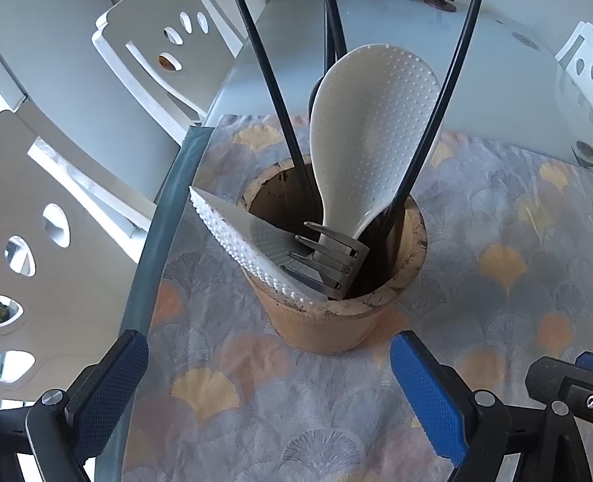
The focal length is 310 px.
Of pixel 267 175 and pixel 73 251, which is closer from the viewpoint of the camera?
pixel 267 175

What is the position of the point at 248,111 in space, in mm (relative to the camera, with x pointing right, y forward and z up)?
(-59, 367, 165)

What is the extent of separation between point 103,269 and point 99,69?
77.4 cm

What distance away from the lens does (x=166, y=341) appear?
0.231m

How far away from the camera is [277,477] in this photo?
0.592 ft

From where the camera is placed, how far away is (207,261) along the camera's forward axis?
0.265m

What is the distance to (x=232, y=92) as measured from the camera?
0.397m

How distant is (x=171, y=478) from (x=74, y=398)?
19.4 centimetres

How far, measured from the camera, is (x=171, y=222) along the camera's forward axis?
0.935 ft

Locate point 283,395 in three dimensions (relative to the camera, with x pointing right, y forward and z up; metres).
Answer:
(-0.008, 0.212, -0.116)

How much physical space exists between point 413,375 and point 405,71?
118 millimetres

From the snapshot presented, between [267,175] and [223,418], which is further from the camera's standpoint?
[223,418]

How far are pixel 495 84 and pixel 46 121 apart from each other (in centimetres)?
65.5

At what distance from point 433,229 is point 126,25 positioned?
482 mm

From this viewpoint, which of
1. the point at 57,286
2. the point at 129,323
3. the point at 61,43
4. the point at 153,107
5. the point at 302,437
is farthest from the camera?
the point at 61,43

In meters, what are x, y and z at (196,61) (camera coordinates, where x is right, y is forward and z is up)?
(-0.179, 0.488, 0.340)

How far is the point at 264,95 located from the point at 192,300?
0.940 ft

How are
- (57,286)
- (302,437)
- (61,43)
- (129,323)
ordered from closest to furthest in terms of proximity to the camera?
(302,437)
(129,323)
(57,286)
(61,43)

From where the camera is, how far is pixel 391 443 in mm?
189

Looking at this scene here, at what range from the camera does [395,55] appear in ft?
0.359

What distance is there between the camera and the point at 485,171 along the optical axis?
29.8 centimetres

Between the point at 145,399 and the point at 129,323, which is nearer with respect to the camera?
the point at 145,399

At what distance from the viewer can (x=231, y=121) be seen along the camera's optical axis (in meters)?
0.351
